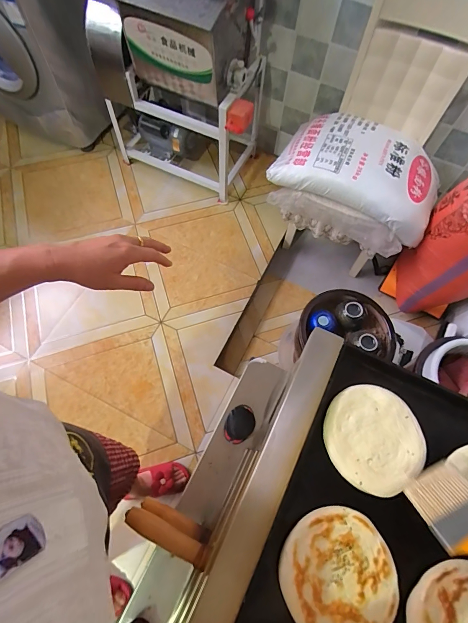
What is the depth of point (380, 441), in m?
0.424
